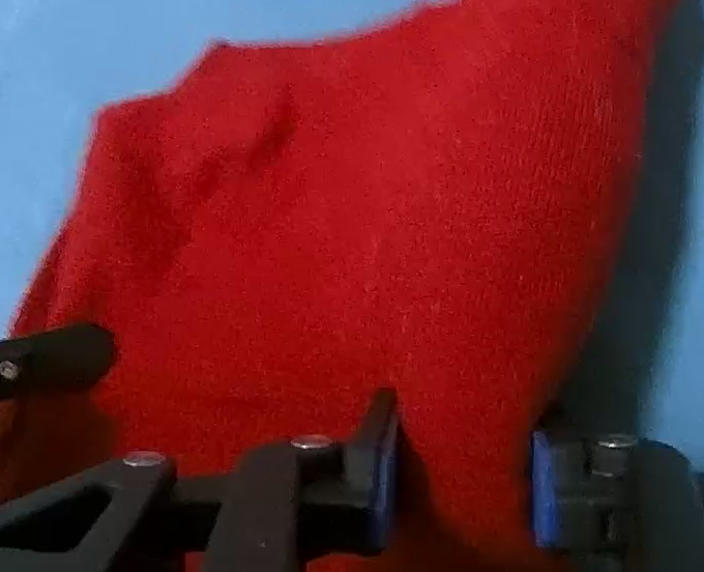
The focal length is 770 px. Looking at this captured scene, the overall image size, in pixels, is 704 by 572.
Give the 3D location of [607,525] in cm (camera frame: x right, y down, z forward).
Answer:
(3.0, 2.9, 8.7)

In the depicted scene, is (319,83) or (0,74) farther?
(0,74)

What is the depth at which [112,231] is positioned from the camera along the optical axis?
235 millimetres

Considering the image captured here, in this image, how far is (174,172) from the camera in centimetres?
24.1

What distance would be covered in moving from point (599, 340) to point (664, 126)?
0.220 feet

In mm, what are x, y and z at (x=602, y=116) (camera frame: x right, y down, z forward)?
(49, -34, 146)

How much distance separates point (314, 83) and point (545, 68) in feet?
0.36

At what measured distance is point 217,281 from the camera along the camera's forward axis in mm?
222

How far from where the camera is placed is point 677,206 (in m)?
0.19

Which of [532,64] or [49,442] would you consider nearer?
[532,64]

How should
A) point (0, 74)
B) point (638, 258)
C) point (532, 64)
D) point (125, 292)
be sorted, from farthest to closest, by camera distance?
point (0, 74)
point (125, 292)
point (638, 258)
point (532, 64)

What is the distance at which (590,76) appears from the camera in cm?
14.5

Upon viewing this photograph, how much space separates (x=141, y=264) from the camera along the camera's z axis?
0.23 metres

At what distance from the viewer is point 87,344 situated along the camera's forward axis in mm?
215

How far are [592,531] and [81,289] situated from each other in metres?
0.18

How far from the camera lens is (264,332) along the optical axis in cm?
20.8

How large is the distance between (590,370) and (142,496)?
13.1cm

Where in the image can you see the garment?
[363,206]
